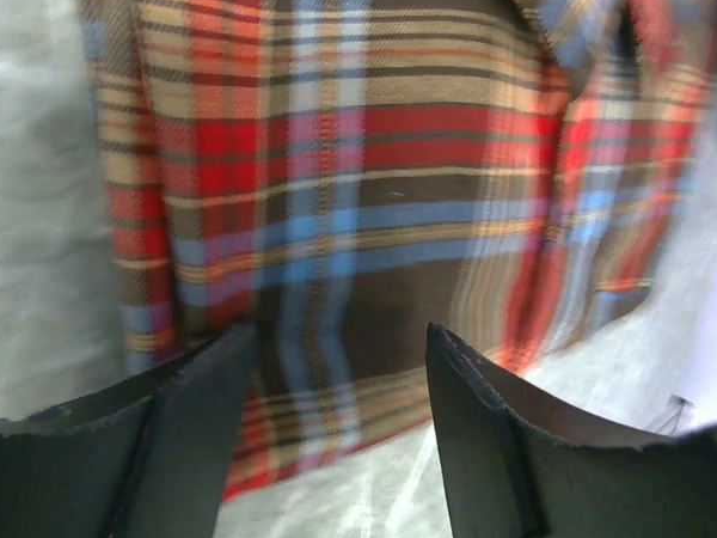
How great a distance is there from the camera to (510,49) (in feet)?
0.46

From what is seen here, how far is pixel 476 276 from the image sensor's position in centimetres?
16.6

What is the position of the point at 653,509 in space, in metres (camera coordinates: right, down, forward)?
(0.027, 0.022, 0.042)

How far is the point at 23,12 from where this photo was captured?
0.10m

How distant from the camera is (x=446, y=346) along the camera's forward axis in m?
0.12

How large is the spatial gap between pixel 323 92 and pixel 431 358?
81mm

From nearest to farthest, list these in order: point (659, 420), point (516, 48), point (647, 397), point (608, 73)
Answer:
point (516, 48), point (608, 73), point (647, 397), point (659, 420)

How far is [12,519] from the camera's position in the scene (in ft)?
0.17

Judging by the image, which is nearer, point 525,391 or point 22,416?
point 525,391

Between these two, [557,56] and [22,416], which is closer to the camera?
[22,416]

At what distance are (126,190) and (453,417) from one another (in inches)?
3.56

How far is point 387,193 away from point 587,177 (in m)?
0.10

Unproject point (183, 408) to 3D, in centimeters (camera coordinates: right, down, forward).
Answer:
(-3.6, 2.9, 9.5)

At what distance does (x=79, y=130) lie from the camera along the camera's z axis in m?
0.11

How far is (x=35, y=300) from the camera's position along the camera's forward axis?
11.5 cm

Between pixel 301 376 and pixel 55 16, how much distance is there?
0.362 ft

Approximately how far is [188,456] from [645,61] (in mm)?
203

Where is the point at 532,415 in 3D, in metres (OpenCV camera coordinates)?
(0.029, 0.024, 0.077)

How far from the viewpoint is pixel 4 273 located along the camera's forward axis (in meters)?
0.11

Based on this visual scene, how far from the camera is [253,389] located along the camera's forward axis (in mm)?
138

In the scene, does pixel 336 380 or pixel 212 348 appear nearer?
pixel 212 348

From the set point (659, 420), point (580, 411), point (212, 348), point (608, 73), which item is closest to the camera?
point (580, 411)

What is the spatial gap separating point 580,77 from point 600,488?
0.14 m
